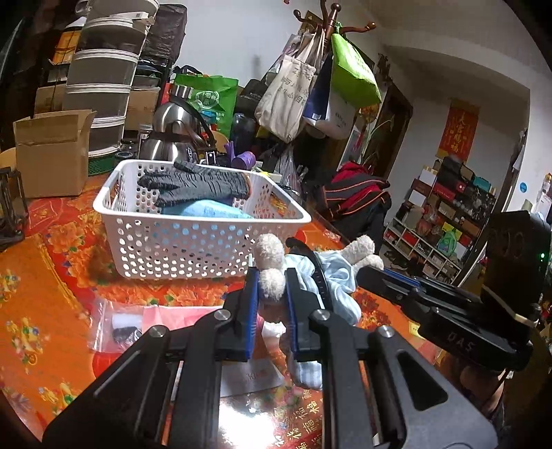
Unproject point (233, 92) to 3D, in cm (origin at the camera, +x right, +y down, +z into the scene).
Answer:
(-21.5, -73.1, 106.3)

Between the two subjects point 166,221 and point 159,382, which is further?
point 166,221

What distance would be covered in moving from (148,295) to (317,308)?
0.260m

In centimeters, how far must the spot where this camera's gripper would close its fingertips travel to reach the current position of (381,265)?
9.1

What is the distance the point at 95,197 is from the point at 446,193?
3129mm

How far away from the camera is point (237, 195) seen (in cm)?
34.8

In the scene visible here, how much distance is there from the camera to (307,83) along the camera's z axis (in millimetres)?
798

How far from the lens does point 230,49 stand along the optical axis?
1.137 m

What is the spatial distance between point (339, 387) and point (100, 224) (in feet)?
1.488

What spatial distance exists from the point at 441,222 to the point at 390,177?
1176mm

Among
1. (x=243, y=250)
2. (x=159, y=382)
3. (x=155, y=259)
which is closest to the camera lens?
(x=159, y=382)

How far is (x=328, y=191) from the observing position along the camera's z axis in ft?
3.112

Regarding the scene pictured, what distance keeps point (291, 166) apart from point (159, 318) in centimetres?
93.4

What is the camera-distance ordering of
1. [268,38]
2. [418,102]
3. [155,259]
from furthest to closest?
[418,102] → [268,38] → [155,259]

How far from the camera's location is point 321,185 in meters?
1.029

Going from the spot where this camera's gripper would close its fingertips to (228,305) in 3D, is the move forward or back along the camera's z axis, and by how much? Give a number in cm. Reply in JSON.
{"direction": "back", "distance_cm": 4.4}

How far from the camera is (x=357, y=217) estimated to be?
0.838 m

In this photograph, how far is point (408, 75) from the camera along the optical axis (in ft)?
6.624

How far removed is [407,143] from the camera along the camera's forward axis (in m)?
2.662

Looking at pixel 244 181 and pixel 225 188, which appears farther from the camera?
pixel 244 181

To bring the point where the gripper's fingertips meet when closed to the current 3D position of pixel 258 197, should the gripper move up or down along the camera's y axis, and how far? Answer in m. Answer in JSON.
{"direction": "up", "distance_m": 0.082}

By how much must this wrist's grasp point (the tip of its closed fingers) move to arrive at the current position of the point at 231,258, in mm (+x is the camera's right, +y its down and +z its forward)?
(-55, 21, 165)

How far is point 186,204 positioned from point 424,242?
2868 millimetres

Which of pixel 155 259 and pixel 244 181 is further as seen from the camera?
pixel 244 181

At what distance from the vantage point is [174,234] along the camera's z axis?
23.0cm

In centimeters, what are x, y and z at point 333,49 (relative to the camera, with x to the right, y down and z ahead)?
(27.1, -71.9, 66.4)

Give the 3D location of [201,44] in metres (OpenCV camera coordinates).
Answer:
(-0.465, -1.175, 1.016)
